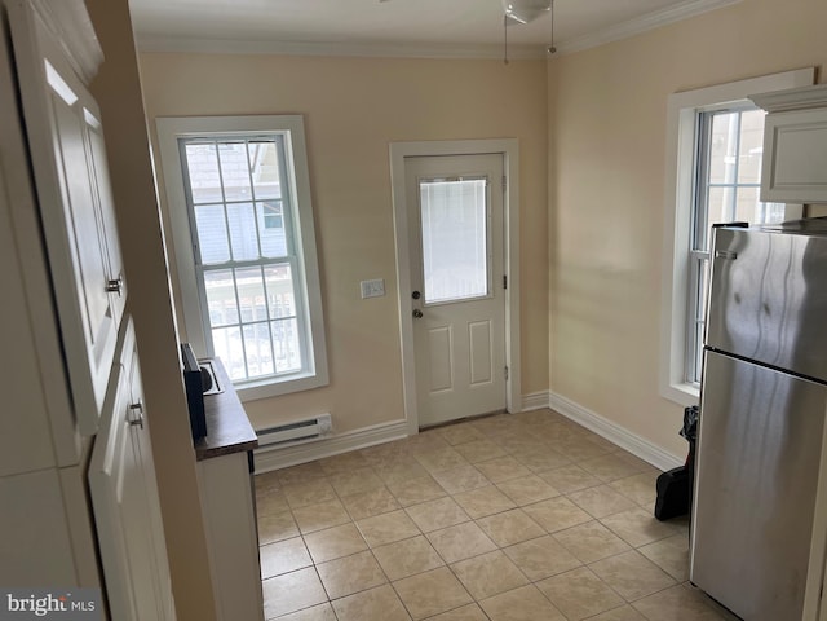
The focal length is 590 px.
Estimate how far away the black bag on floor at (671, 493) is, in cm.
312.7
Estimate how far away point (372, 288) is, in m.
3.939
